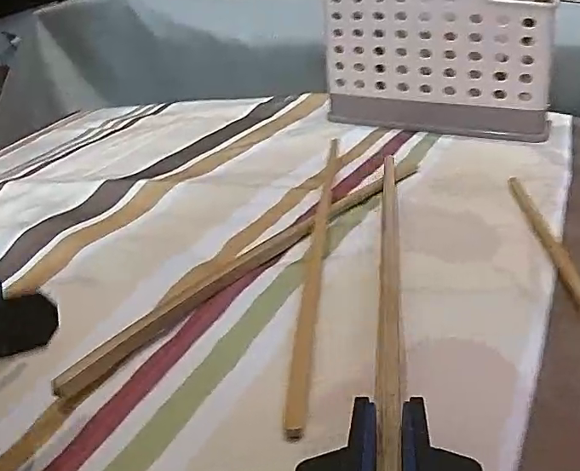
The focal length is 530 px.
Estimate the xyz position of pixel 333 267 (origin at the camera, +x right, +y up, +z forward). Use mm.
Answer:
(19, -14, 229)

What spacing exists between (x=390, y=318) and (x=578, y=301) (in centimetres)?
7.5

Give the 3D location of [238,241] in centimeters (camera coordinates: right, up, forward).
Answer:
(-2.6, -0.3, 26.1)

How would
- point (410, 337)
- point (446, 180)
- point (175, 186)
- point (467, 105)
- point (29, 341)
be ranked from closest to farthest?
point (29, 341)
point (410, 337)
point (446, 180)
point (175, 186)
point (467, 105)

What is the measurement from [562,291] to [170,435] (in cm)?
15.8

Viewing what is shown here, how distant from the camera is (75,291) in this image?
241mm

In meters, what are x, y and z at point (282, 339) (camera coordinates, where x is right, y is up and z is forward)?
(-0.003, -0.038, 0.189)

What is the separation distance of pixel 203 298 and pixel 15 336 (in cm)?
9.1

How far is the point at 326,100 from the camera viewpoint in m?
0.511

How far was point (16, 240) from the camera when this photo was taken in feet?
1.001

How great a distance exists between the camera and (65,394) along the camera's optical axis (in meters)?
0.171

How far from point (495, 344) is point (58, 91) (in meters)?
0.856

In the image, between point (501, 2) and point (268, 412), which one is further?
point (501, 2)

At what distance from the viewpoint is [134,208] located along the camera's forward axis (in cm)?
32.0

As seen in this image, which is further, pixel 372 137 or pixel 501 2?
pixel 372 137

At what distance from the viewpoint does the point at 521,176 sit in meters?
0.300

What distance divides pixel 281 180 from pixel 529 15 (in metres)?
0.212

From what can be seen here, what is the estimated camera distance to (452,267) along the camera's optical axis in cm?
21.8

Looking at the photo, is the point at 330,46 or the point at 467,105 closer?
the point at 467,105

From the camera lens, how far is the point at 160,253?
261 millimetres

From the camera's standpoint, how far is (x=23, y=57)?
85.0 centimetres

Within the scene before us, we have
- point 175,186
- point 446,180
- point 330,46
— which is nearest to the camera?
point 446,180

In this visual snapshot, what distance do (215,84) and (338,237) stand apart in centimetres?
48.2
